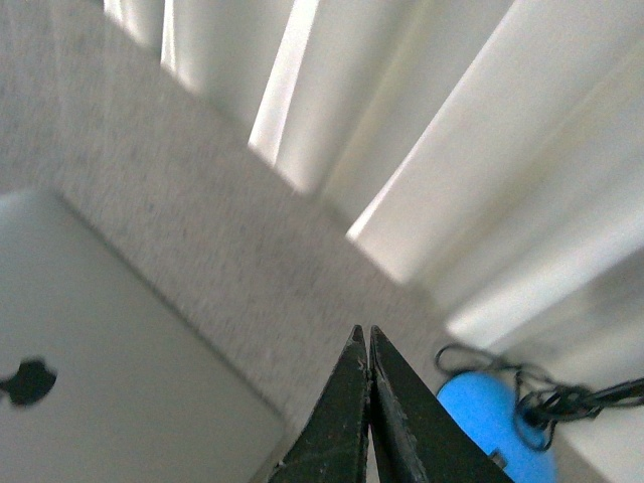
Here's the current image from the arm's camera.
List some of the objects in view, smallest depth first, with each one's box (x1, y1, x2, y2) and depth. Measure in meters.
- silver laptop: [0, 191, 284, 483], 0.289 m
- black cable: [435, 343, 644, 452], 0.384 m
- blue round object: [437, 372, 555, 483], 0.385 m

